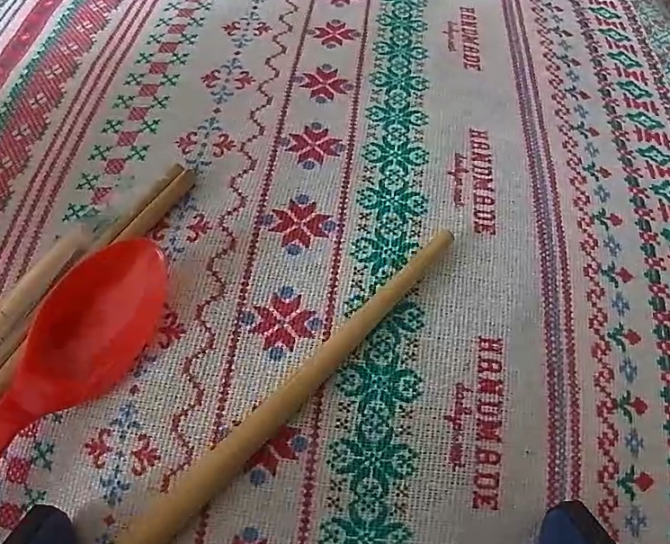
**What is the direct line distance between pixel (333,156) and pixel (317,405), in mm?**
73 mm

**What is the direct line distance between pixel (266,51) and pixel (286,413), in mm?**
125 mm

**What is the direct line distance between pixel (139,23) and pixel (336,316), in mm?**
143 mm

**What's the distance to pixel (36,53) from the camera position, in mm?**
181 mm

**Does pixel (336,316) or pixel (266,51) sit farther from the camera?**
pixel (266,51)

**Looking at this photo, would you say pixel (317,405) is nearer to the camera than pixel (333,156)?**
yes

